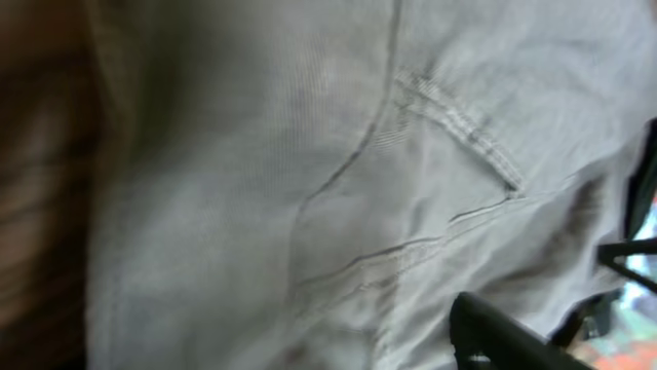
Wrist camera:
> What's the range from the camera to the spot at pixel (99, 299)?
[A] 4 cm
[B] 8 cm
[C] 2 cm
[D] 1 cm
B
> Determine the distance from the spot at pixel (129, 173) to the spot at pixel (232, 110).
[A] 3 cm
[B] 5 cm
A
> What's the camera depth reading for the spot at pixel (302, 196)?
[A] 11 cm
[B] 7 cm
A
